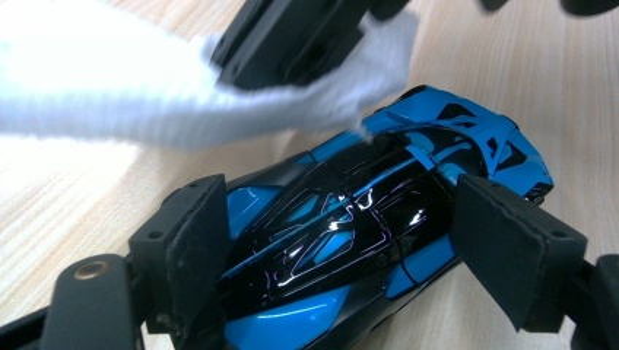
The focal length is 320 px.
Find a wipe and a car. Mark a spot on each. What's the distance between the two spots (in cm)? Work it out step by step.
Wipe: pixel (105, 79), depth: about 7.4 cm
Car: pixel (340, 215), depth: about 9.1 cm
Gap in the image plane: about 6.6 cm
Depth gap = 9.1 - 7.4 = 1.7 cm
Straight-line distance = sqrt(gap in the image plane^2 + depth gap^2) = sqrt(6.6^2 + 1.7^2) = 6.8 cm
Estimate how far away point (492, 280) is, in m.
0.068
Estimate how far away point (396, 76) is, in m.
0.108
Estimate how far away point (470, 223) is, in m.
0.075
